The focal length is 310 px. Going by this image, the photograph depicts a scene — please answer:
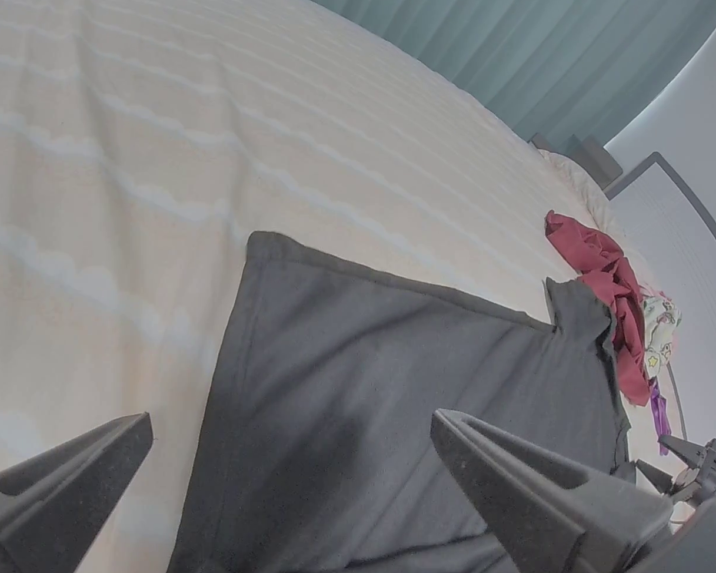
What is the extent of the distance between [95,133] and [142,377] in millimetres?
171

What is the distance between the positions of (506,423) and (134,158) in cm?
33.6

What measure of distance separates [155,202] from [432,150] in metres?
0.41

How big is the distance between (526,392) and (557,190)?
0.96 metres

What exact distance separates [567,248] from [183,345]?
0.67 metres

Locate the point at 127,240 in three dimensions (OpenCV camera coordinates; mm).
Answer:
(-125, -25, 135)

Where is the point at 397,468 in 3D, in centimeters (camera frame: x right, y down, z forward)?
(2.5, 9.9, 15.6)

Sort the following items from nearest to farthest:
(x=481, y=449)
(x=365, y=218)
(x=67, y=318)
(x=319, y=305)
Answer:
(x=481, y=449) → (x=67, y=318) → (x=319, y=305) → (x=365, y=218)

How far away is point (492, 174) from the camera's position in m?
0.56

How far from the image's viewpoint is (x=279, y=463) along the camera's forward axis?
125 millimetres

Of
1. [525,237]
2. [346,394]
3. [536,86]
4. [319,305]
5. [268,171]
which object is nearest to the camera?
[346,394]

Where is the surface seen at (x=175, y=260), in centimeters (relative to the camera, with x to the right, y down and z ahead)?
(-10.1, -1.4, 14.9)

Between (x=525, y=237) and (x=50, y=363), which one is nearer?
(x=50, y=363)

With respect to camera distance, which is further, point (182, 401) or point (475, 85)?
point (475, 85)

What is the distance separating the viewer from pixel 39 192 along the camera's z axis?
111 millimetres

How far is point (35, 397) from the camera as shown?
0.259 ft

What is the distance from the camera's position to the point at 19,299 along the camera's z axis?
8.8 centimetres

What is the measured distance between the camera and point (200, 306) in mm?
144

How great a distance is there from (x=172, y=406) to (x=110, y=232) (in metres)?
0.10

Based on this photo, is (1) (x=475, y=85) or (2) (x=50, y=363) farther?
(1) (x=475, y=85)

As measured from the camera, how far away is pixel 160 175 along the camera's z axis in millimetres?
168

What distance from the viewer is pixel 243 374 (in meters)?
0.14

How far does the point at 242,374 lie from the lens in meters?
0.14
